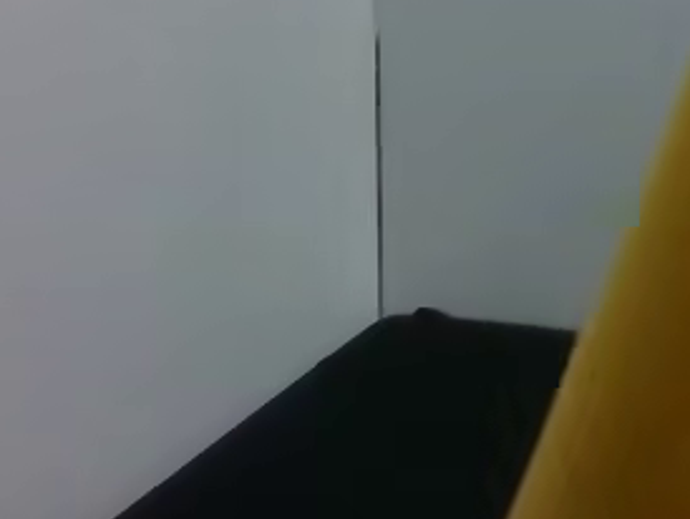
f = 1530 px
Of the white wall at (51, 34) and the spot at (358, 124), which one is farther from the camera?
The spot at (358, 124)
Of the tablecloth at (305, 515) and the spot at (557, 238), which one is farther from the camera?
The spot at (557, 238)
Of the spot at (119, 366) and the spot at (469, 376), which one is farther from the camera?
The spot at (469, 376)
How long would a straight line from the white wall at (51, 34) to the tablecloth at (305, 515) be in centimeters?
22.8 cm
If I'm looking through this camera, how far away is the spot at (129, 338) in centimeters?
67.6 cm
